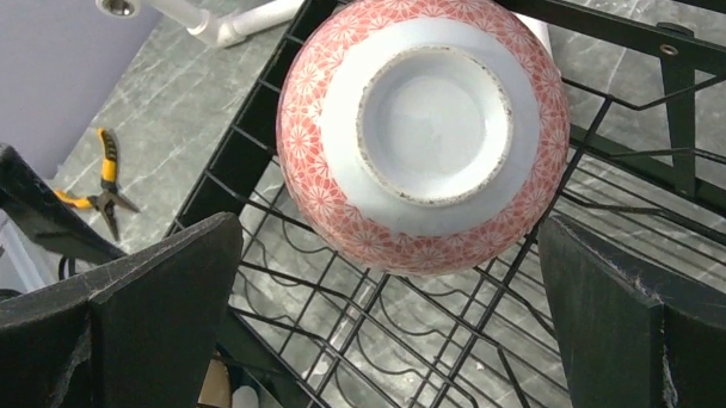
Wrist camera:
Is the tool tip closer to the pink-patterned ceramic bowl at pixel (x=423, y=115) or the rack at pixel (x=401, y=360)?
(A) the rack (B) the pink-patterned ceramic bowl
(B)
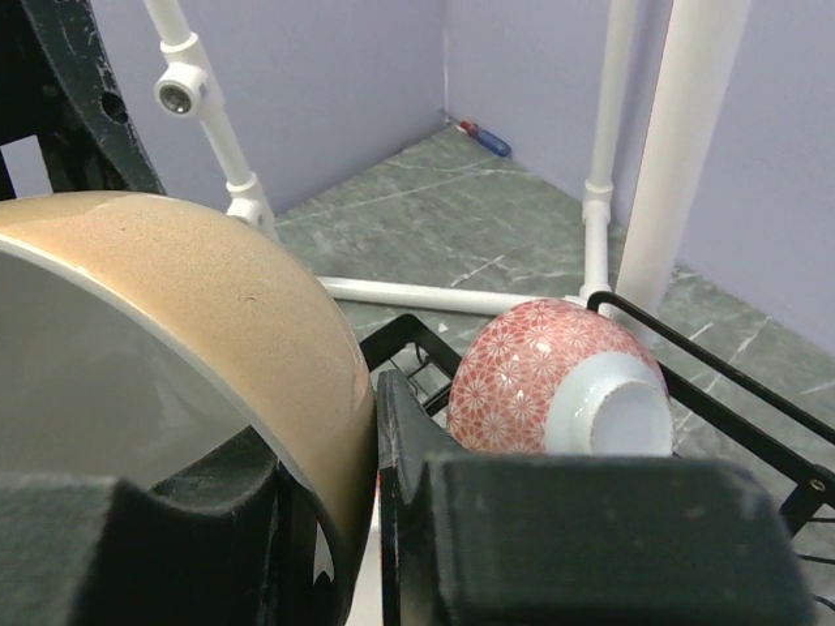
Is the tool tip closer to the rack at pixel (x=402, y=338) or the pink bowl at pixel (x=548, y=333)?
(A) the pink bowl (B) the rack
(A)
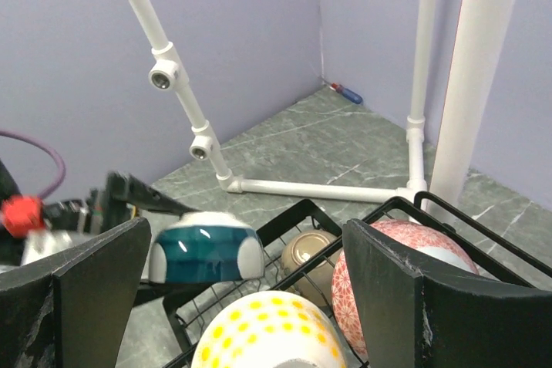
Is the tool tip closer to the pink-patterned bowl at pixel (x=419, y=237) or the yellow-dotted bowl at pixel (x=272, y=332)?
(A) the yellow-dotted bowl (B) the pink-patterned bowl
(A)
